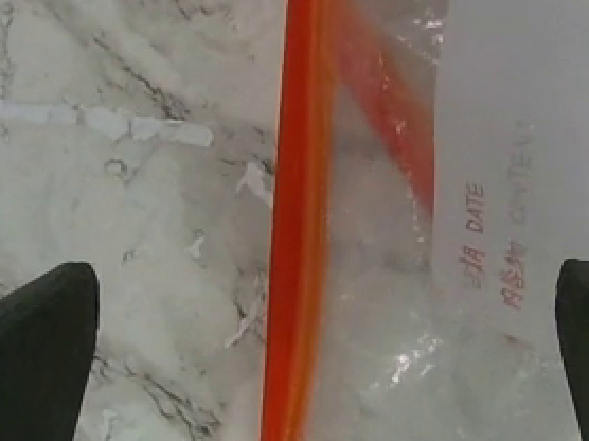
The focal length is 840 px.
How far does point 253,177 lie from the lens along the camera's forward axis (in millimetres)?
222

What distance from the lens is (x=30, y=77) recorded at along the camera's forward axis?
22.6 centimetres

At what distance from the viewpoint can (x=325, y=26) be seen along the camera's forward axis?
7.70 inches

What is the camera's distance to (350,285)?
0.227m

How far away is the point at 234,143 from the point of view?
220 millimetres

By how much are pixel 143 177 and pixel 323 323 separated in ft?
0.207

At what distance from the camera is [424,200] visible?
21.3 cm

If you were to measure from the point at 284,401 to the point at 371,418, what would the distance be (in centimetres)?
2.6

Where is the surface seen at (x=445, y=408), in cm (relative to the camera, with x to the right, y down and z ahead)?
(4.3, 5.2, 23.4)

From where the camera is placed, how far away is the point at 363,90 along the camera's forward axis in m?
0.207

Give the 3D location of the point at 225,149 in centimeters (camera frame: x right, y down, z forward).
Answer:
(-1.8, -1.9, 22.2)

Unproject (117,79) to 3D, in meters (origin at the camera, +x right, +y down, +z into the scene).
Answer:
(-0.046, -0.037, 0.221)

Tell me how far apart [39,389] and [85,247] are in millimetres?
118

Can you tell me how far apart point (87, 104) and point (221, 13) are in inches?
1.78

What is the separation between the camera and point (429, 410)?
236 mm

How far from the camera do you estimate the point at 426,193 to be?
21.2 centimetres
